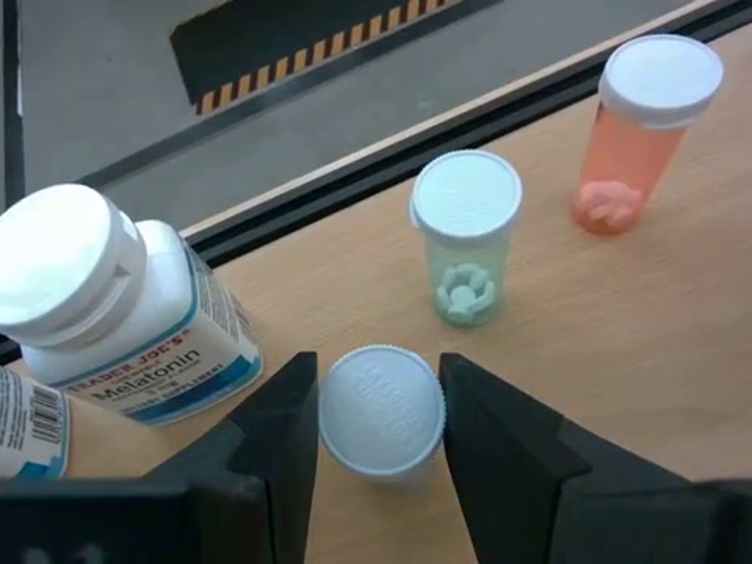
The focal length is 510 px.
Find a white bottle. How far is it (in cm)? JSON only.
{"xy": [90, 284], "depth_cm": 11.1}
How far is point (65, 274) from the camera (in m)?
0.11
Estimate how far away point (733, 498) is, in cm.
3.7
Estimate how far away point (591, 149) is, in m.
0.16
